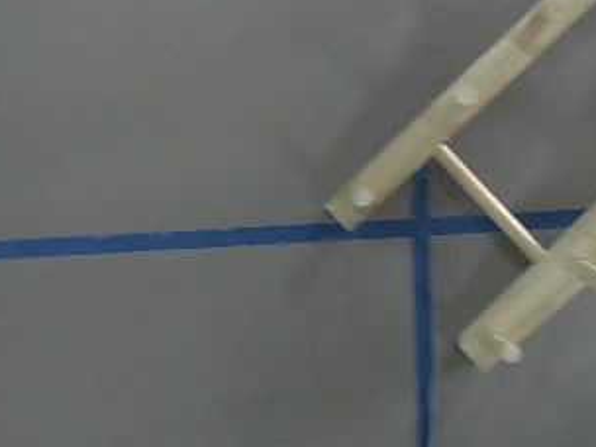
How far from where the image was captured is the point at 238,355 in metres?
0.487

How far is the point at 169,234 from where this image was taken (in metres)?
0.488

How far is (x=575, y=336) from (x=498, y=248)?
6.3 centimetres

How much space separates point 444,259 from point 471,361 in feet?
0.183

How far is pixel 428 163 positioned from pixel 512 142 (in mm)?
48

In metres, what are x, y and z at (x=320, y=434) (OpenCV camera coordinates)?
(0.012, 0.109, 0.486)

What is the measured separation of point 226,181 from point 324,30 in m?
0.097

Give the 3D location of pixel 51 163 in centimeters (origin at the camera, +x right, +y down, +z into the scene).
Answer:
(-12.8, -3.2, 48.9)

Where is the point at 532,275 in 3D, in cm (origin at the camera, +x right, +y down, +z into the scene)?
(12.1, 2.7, 46.5)

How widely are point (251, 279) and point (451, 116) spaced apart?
136 millimetres

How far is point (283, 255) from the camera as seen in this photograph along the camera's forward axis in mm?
487

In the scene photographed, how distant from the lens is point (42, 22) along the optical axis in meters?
0.489

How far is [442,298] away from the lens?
0.486 m

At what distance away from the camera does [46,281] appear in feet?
1.603

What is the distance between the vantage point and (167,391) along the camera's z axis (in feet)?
1.600

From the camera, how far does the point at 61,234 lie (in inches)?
19.24

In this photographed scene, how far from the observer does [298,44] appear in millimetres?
487

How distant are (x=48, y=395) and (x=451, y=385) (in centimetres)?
20.8
